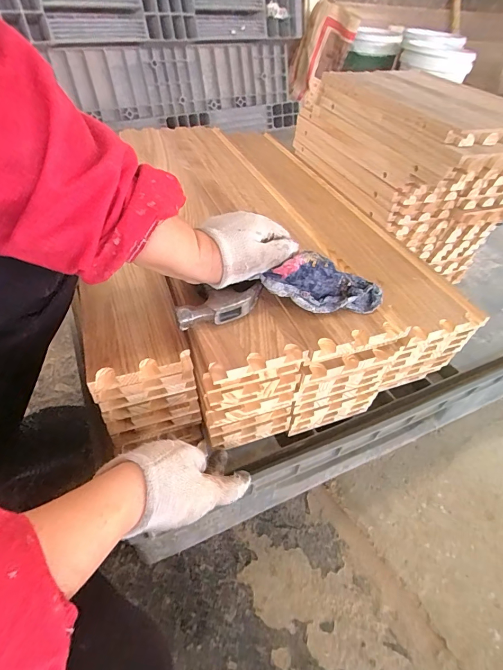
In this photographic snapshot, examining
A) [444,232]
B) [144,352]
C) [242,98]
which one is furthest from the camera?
[242,98]

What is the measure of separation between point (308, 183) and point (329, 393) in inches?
17.00

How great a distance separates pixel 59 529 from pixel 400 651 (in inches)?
18.00

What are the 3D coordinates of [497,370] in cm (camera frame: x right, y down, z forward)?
(37.1, 5.4, 54.7)

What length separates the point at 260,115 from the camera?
166.5 cm

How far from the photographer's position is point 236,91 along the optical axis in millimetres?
1700

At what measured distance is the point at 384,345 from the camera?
1.316ft

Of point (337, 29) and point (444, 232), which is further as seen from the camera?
point (337, 29)

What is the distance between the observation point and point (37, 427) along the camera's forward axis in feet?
1.804

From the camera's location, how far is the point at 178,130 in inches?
30.90

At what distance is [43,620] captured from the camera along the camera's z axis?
17.4 centimetres

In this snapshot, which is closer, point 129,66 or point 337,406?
point 337,406

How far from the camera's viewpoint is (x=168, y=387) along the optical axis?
1.198 ft

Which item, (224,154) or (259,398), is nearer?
(259,398)

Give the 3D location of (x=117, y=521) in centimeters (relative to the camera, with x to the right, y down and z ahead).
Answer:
(-9.1, 12.7, 24.7)

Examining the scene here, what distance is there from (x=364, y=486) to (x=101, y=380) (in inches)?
17.57

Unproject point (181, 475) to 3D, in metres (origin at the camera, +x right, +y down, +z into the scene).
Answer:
(-0.057, 0.114, 0.294)

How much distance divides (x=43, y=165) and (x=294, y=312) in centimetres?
24.6

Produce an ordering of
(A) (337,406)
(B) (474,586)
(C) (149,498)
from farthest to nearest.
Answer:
(B) (474,586)
(A) (337,406)
(C) (149,498)

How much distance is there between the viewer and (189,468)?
0.989 ft

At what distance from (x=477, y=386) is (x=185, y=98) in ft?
5.431

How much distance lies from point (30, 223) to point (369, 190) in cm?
49.8

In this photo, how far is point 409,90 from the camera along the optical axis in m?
0.612
